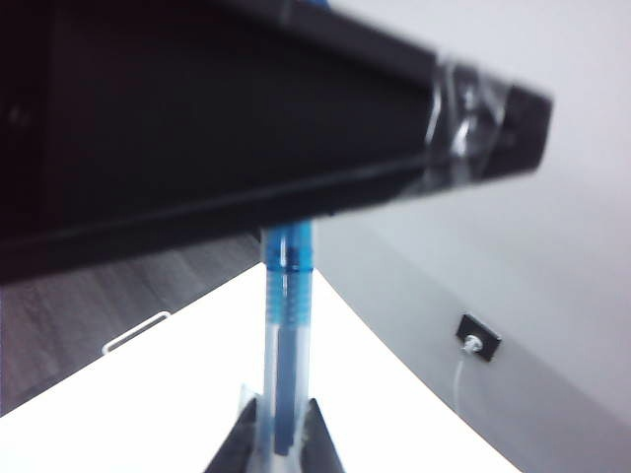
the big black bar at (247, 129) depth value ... 2.7 inches.
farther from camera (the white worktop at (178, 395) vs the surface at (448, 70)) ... The white worktop at (178, 395).
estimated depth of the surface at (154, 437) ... 18.2 inches.
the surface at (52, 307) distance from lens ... 52.8 inches.
